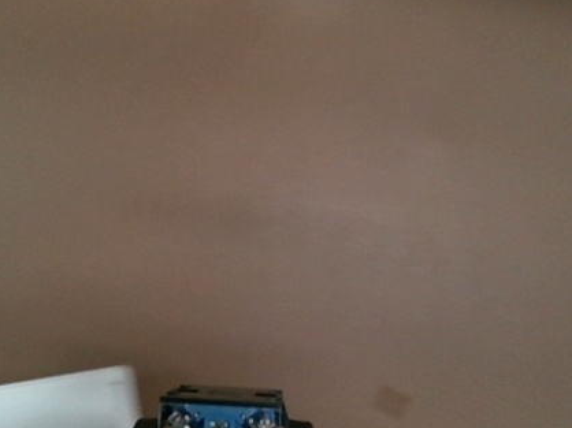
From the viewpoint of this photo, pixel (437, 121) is 521 mm away.
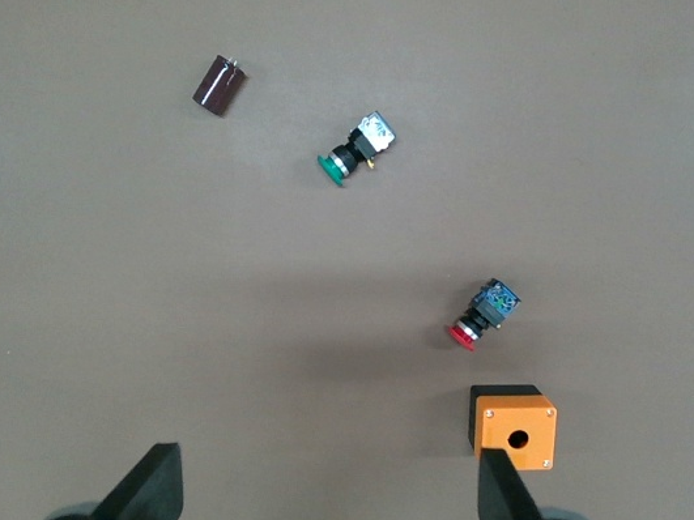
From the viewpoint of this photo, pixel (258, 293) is 563 mm away.
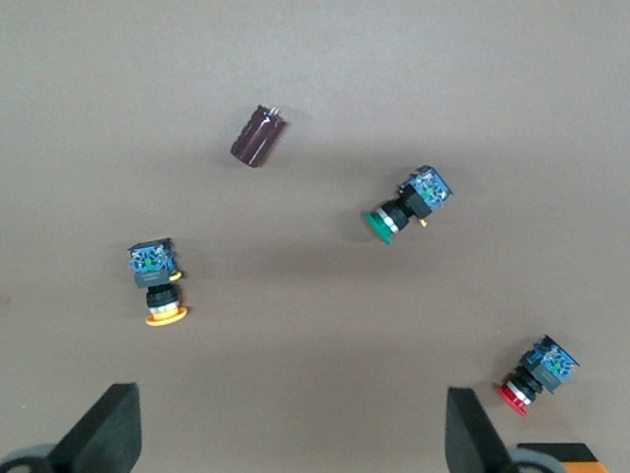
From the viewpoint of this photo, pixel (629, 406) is 551 mm away.
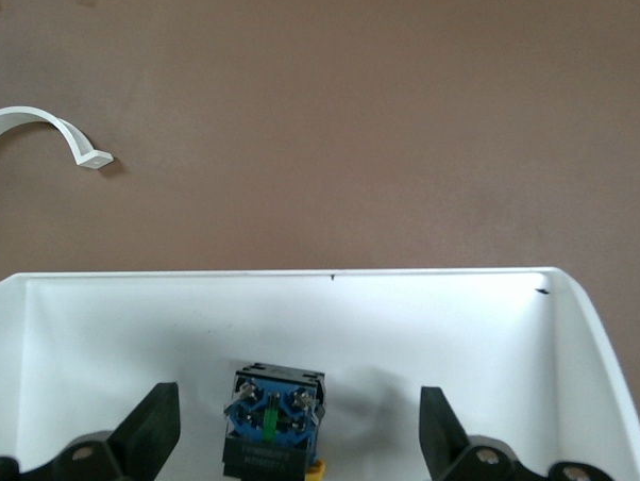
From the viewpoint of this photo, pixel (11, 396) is 213 mm away.
